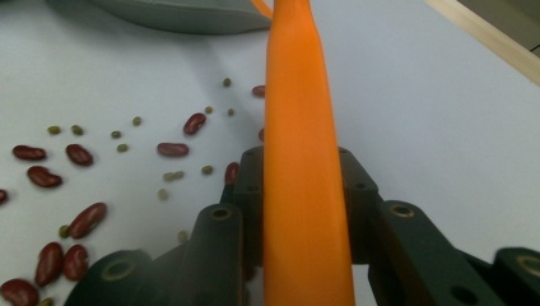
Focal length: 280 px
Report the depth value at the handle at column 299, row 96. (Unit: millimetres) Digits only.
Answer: 85
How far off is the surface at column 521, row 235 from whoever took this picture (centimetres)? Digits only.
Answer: 15.5
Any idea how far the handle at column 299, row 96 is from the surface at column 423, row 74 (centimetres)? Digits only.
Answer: 18.3
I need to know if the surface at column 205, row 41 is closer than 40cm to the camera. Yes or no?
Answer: Yes.
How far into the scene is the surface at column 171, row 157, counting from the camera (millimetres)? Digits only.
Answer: 147
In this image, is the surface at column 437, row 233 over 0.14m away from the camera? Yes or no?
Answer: No.
